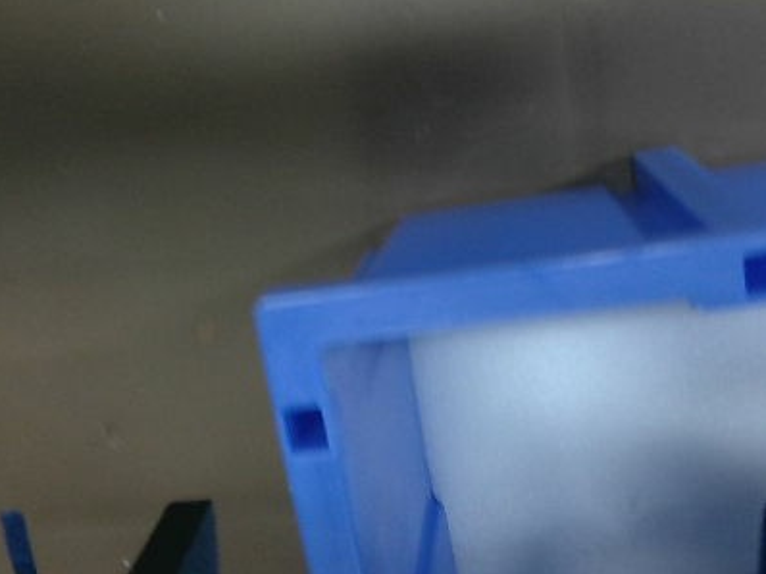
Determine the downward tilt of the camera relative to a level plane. 73°
